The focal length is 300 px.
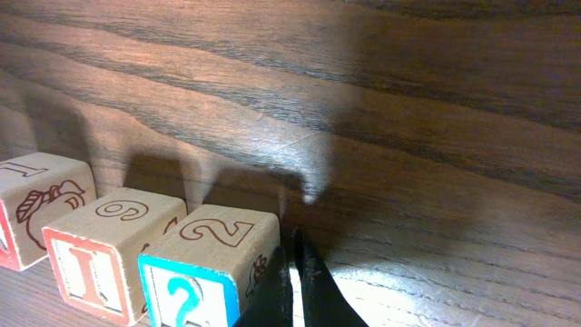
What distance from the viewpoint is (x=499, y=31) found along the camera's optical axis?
0.06 metres

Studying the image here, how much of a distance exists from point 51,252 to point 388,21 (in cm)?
11.5

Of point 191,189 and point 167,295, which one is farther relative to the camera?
point 191,189

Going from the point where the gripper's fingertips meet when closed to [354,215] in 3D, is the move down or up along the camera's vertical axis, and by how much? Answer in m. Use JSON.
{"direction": "up", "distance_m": 0.019}

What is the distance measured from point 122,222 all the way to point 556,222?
0.12m

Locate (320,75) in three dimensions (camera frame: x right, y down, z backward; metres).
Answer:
(0.009, -0.023, -0.077)

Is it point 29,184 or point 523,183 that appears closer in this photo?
point 523,183

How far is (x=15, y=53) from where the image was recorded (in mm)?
109

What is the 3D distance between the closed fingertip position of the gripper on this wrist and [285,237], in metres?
0.01

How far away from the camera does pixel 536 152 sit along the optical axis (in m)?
0.07

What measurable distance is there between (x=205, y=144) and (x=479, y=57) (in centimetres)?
7.8

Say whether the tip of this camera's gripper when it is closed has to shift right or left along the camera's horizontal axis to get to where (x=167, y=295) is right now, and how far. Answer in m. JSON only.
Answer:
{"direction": "left", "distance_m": 0.032}

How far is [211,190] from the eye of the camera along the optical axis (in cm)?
10.0

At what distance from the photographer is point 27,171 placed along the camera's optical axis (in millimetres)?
105

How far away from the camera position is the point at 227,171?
96 mm

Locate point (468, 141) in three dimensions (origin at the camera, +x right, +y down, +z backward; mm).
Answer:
(44, -5, -71)

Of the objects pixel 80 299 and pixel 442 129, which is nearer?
pixel 442 129

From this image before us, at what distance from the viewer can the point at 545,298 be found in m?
0.08

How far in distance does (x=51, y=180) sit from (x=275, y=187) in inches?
3.15

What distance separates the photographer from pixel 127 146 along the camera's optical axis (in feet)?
0.35

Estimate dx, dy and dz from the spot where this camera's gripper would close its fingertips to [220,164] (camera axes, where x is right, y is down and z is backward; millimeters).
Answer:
(-22, -34, -1)

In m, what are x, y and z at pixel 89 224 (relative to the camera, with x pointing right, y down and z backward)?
(-0.060, 0.019, -0.088)

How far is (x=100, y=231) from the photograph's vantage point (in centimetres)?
8.5
